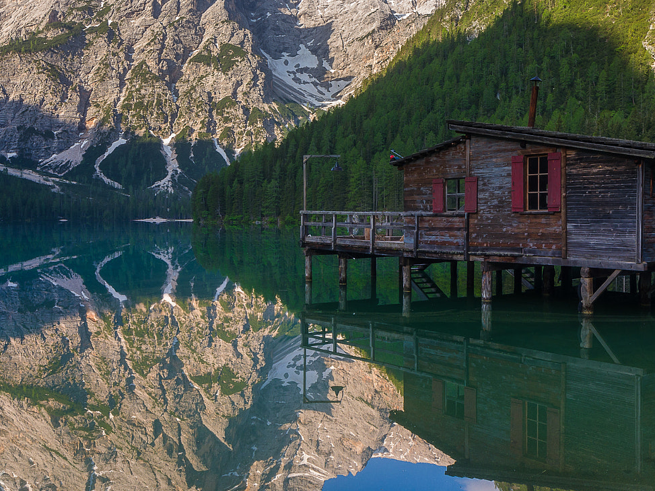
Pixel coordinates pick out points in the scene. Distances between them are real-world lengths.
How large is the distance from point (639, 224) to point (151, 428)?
16964mm

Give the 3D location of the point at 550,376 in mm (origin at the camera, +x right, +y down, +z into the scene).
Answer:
(6250, 3665, 16990)

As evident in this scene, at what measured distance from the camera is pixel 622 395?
1507 centimetres

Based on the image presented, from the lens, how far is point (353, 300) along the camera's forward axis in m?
33.3

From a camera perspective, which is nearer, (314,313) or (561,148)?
(561,148)

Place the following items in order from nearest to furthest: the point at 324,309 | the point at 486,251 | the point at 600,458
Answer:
the point at 600,458, the point at 486,251, the point at 324,309

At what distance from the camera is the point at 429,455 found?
12842mm

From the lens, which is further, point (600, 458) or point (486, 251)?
point (486, 251)

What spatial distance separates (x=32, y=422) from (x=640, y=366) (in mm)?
16683

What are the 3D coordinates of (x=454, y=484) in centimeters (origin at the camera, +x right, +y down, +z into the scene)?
(237, 441, 1144)

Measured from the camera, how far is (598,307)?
26878 mm

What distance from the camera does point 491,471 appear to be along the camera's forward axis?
11.6 meters

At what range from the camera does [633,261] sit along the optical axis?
2120 cm

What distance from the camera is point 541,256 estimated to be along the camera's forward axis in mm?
23893

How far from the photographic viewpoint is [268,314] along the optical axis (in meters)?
30.5

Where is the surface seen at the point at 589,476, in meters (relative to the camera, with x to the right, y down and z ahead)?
(4.63, 4.08, 10.75)

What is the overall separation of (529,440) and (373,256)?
2049 cm

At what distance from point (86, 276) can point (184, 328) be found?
25519 mm

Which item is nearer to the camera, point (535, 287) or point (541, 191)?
point (541, 191)

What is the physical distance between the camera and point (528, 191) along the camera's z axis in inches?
957

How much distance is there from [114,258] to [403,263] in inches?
1844

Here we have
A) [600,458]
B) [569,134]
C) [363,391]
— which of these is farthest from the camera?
[569,134]

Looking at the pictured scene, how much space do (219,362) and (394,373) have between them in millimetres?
6961
